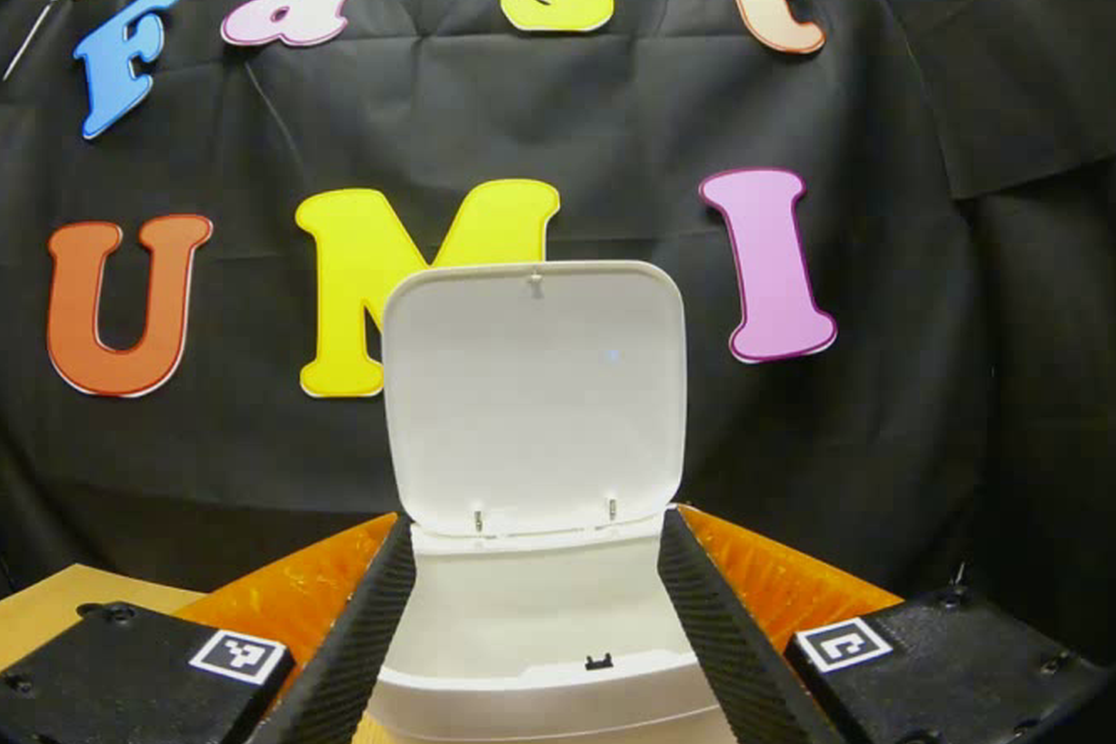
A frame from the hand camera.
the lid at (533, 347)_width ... 0.178 meters
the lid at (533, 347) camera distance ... 0.303 meters
